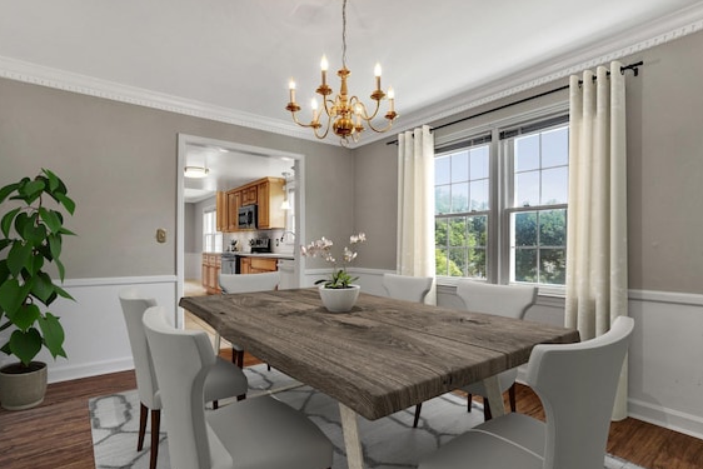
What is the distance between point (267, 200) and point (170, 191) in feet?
12.5

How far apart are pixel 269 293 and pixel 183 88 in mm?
2082

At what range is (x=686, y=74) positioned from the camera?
2348mm

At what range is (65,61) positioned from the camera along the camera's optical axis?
295 centimetres

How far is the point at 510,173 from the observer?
3.37 metres

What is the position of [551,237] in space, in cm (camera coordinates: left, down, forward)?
(-161, 2, 308)

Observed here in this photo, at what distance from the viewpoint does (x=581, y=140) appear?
2738 mm

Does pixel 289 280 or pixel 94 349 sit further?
pixel 289 280

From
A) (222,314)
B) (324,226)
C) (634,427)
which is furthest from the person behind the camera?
(324,226)

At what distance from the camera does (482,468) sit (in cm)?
109

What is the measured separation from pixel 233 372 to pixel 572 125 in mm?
2795

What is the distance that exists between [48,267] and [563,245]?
4.13 m

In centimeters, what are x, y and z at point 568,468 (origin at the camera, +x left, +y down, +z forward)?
(-53, 57, 92)

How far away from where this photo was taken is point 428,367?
109 centimetres

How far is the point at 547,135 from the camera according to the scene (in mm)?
3151

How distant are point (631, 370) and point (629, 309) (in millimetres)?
404

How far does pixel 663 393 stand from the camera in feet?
7.81

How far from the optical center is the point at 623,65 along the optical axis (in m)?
2.59

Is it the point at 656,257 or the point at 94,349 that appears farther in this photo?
the point at 94,349

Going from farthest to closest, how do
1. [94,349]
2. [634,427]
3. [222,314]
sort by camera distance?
[94,349] > [634,427] > [222,314]

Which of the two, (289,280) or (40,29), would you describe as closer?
(40,29)

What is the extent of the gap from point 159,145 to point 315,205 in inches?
70.1

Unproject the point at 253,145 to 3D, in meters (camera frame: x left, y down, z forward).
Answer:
(1.07, -0.96, 4.20)
